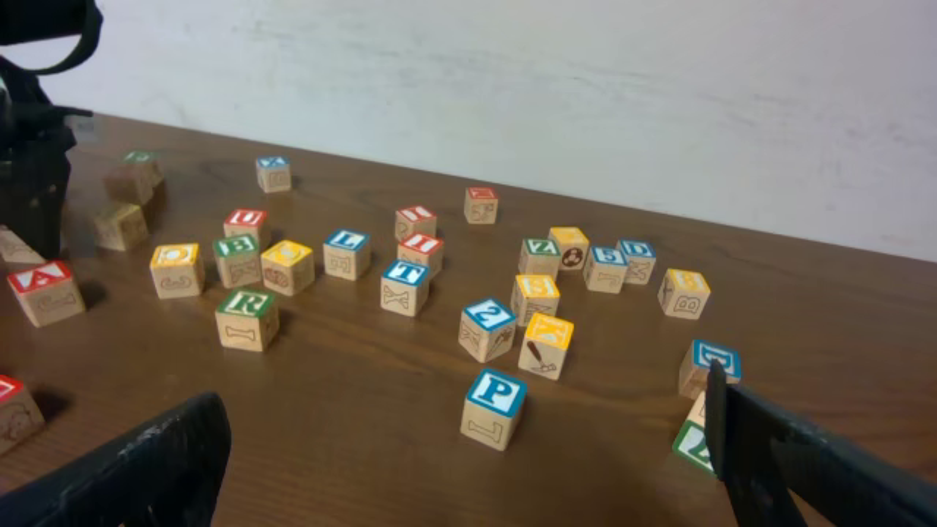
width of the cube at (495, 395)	3 cm
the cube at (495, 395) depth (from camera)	28 cm
